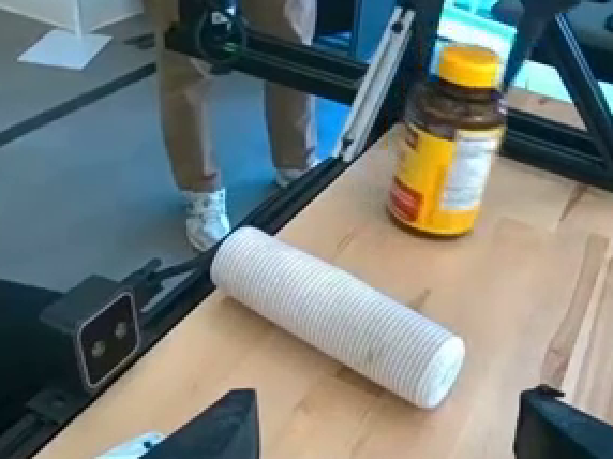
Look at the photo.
Question: If the white roll had been mistakenly moved to exactly where the bottle seen at x=455, y=110 is, which way would it need to go back in the image, right or left?
Answer: left

Question: If the picture were rotated 90 degrees to the right, would the yellow lid sit above or below the white roll?
Answer: below

Question: Suppose a toy car drives from the yellow lid straight to the photo's left side. Does it have to cross the middle of the photo?
Answer: yes

